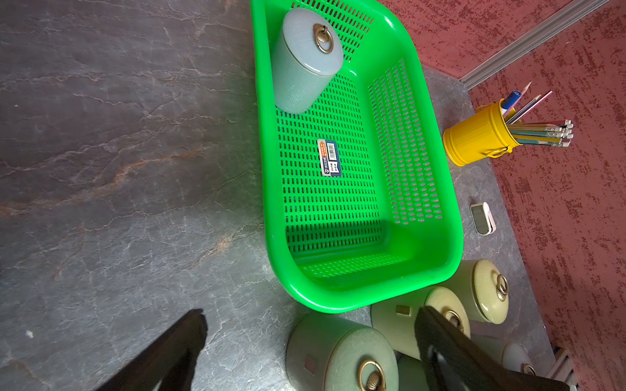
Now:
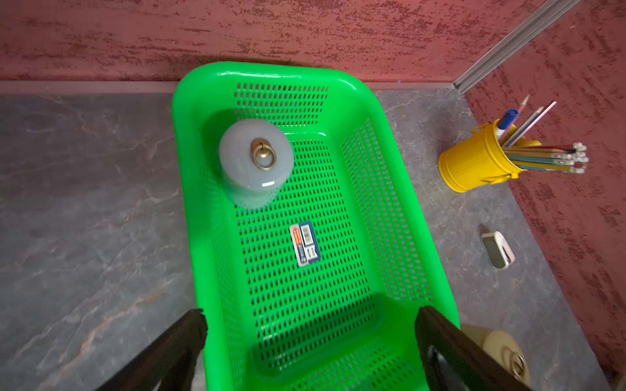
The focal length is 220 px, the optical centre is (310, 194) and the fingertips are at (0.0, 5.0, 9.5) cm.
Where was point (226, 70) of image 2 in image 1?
out of view
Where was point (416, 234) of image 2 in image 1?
[436, 165]
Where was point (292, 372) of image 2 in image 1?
[308, 259]
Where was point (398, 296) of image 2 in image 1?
[406, 220]
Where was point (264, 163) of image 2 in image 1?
[323, 46]
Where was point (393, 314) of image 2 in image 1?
[399, 237]
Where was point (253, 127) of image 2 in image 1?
[313, 16]
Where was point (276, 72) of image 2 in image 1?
out of view
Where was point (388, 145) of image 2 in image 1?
[418, 83]
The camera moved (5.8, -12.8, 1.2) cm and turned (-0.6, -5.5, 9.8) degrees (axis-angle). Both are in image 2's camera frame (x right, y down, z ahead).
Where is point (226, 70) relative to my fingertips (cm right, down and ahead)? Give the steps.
In image 1: out of view, so can't triangulate
Depth by eye ≈ 25.1 cm
Right of the camera ≈ -9.6 cm
Down from the camera ≈ -13.2 cm
Offset = (right, down, depth) - fingertips = (-9.6, -13.2, 25.1) - (0.0, 5.0, 9.5) = (-9.6, -18.2, 15.6) cm
If I closed now, would that point be between the fingertips? no
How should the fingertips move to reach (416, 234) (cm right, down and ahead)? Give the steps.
In image 1: (436, 165)
Lens distortion: small
Without the rotation = (436, 165) rotated by (0.6, 5.5, -9.8) degrees = (458, 137)
Parallax in y = 137 - 234 = -97 px
Pixels from centre = 137 - 194 = -57 px
Depth = (focal length * move down - pixels from centre * move ahead) / parallax = (220 * (-12.8) - (-57) * 1.2) / (-97) = (-2816 - (-68.4)) / (-97) = -2747.6 / (-97) = 28.3 cm
Right of the camera ≈ 13.8 cm
Down from the camera ≈ 4.9 cm
Offset = (right, down, depth) - fingertips = (13.8, 4.9, 28.3) - (0.0, 5.0, 9.5) = (13.8, -0.1, 18.8) cm
If I closed now, would that point be between the fingertips? no
